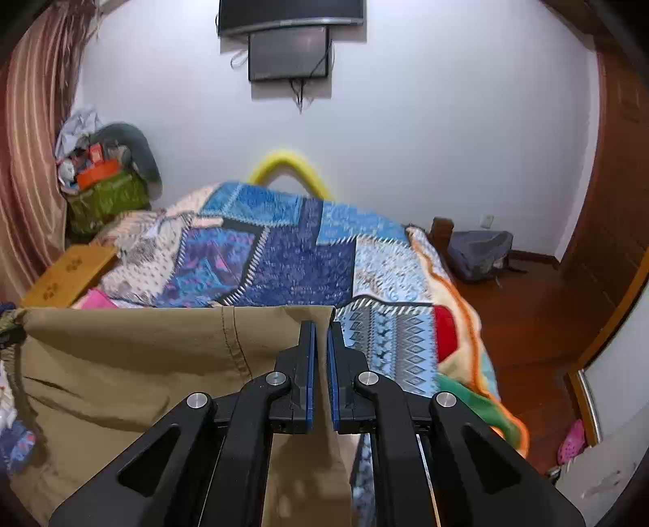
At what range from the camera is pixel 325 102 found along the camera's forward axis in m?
1.08

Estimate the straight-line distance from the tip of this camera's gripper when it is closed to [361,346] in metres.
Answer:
0.20

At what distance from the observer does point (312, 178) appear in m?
1.33

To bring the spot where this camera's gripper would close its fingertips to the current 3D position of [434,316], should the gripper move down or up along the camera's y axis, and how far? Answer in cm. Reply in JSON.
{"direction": "down", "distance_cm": 3.4}

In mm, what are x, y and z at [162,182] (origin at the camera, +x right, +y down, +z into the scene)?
(-1061, -595, 1420)

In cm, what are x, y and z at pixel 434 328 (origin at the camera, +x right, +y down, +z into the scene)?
(16.9, 8.6, 32.5)

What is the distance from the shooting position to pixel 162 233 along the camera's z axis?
58.8 centimetres

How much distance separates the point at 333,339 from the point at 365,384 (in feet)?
0.10

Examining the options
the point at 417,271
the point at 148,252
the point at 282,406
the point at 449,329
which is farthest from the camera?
the point at 148,252

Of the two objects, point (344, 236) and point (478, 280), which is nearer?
point (344, 236)

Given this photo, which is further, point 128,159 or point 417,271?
point 128,159

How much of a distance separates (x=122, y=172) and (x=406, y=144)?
1.68 meters

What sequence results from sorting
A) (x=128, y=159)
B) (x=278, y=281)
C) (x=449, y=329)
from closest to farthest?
(x=449, y=329) → (x=278, y=281) → (x=128, y=159)

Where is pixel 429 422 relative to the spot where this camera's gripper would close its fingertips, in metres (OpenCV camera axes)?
(0.033, 0.010, -0.069)

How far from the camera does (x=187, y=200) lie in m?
0.67

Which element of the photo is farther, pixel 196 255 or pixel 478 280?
pixel 478 280

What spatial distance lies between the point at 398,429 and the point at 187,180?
67.68 inches

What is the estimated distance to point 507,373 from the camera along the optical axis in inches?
31.05

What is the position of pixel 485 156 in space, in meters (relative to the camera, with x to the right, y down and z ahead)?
(0.976, -0.652, 1.107)

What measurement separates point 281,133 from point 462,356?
131.6 centimetres

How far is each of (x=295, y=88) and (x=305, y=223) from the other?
950 mm

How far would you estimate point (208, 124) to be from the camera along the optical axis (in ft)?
3.89

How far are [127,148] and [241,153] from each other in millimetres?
771

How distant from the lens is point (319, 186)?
4.436 feet

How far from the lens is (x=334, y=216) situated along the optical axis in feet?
1.90

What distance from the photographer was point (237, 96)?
42.72 inches

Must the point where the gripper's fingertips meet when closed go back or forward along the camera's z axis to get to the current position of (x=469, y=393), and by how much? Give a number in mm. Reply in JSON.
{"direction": "forward", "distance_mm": 114}
